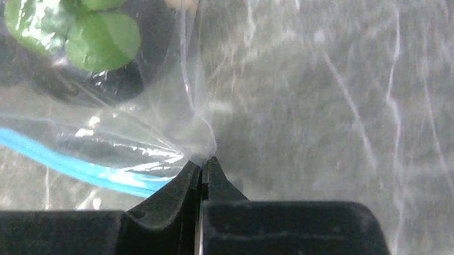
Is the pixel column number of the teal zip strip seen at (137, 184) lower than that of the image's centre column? Yes.
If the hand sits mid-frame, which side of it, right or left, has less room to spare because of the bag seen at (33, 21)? Left.
